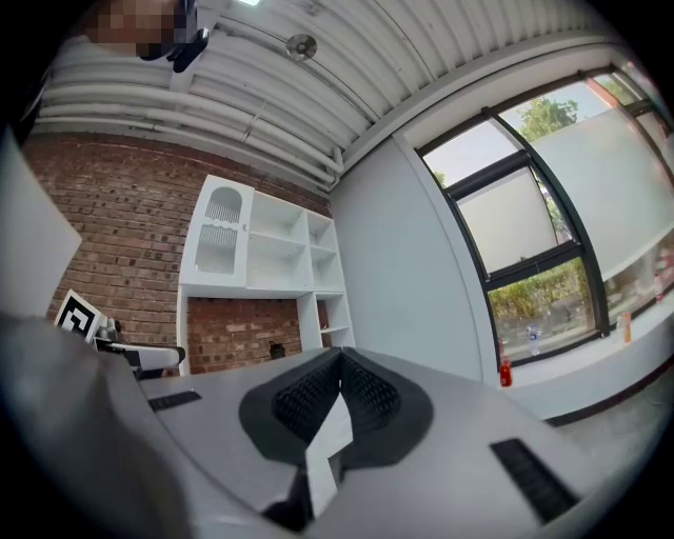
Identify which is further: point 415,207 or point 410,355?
point 415,207

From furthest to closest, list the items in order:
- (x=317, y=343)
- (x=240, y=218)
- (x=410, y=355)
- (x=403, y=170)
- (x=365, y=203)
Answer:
(x=365, y=203) > (x=403, y=170) > (x=410, y=355) > (x=317, y=343) > (x=240, y=218)

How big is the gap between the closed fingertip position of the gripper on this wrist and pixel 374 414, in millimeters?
53

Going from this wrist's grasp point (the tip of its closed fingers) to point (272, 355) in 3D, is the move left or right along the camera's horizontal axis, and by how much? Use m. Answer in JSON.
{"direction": "left", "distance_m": 0.376}

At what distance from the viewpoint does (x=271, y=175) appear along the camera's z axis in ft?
4.667

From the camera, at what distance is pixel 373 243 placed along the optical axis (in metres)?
1.387

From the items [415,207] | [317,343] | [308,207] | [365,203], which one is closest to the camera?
[317,343]

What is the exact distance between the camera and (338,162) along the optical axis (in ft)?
5.040

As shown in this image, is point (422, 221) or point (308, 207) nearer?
point (422, 221)

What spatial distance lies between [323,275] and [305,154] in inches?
49.13

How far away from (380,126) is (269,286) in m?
1.840

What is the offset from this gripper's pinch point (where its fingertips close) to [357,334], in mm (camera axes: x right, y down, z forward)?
(167, 532, 1275)

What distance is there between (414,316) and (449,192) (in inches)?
43.04

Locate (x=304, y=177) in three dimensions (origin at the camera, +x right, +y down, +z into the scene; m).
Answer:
(-0.373, -0.987, 1.535)

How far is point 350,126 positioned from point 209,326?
7.112ft

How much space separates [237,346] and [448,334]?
132.1 cm

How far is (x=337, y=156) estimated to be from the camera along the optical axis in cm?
157.1

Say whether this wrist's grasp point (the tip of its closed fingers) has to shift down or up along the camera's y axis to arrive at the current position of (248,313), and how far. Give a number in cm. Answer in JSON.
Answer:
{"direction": "down", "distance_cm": 22.8}

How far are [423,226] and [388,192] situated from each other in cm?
50.2

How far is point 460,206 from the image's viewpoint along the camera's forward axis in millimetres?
1131

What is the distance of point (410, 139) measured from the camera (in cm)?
128.4

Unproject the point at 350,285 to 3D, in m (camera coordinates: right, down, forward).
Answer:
(0.099, 0.154, 1.519)

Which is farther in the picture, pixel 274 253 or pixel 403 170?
pixel 403 170

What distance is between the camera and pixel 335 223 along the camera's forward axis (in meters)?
1.800

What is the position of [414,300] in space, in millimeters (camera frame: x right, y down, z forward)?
(533, 220, 1067)

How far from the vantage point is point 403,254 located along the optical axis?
1.173 meters

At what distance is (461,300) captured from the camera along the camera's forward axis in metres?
0.850
